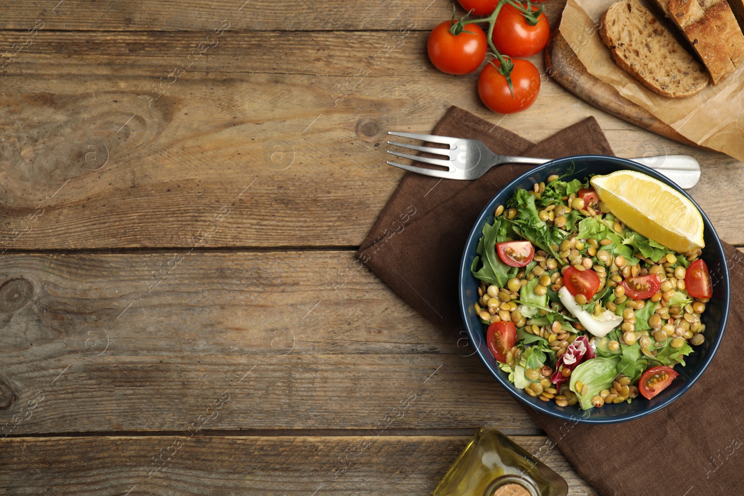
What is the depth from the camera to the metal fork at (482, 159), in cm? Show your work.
Opposite edges: (389, 153), (699, 178)
Physical size across the line of sight: about 19.9 cm
Size in pixels = sqrt((699 - 389)^2 + (178 - 153)^2) = 311 px
Focal length: about 1260 px
Depth = focal length * physical size / size in pixels = 1260 * 19.9 / 311 = 80.6 cm
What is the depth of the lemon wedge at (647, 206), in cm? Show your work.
Opposite edges: (589, 180), (703, 241)
Physical size across the line of sight: about 7.7 cm
Size in pixels = sqrt((703 - 589)^2 + (241 - 180)^2) = 129 px
Depth = focal length * physical size / size in pixels = 1260 * 7.7 / 129 = 75.2 cm
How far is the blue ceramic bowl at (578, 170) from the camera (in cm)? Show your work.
Opposite edges: (459, 288), (729, 288)
Physical size across the line of sight: about 16.3 cm
Size in pixels = 729 - 459 = 270 px
Depth = focal length * physical size / size in pixels = 1260 * 16.3 / 270 = 76.1 cm
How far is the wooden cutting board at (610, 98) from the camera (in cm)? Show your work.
Opposite edges: (554, 30), (709, 150)
Physical size across the line of sight: about 12.7 cm
Size in pixels = sqrt((709 - 554)^2 + (150 - 30)^2) = 196 px
Depth = focal length * physical size / size in pixels = 1260 * 12.7 / 196 = 81.6 cm
